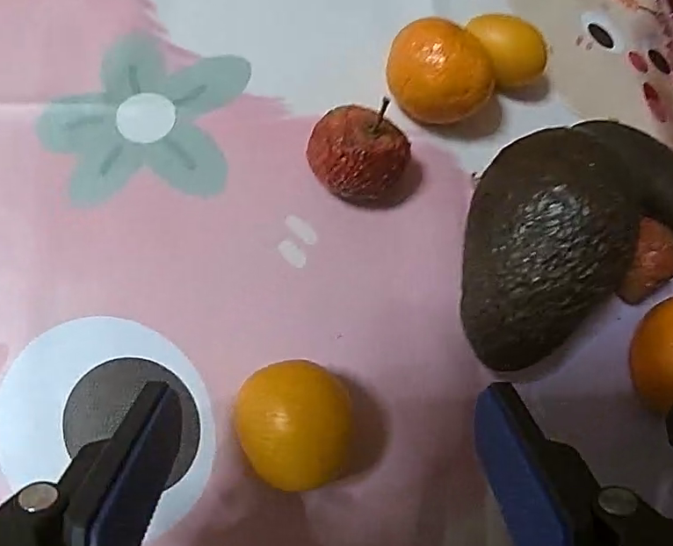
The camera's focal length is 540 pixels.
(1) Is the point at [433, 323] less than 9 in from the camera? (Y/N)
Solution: Y
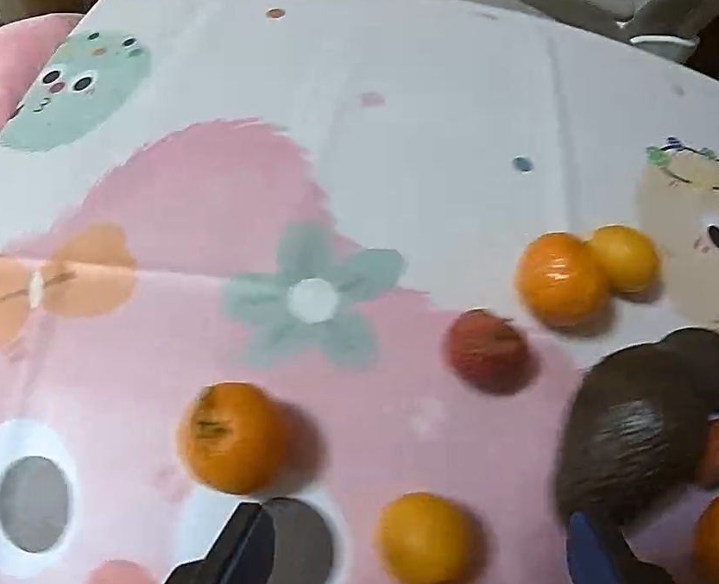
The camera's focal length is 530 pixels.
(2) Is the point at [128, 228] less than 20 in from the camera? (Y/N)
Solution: Y
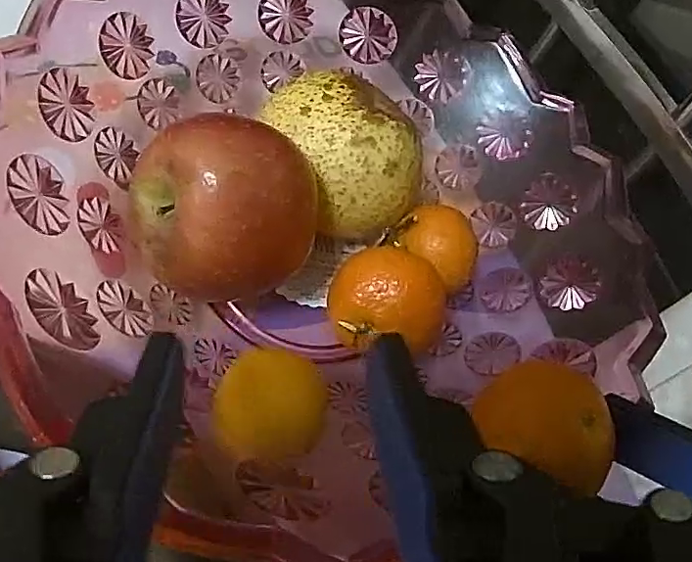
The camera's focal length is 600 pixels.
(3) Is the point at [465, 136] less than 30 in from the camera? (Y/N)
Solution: Y
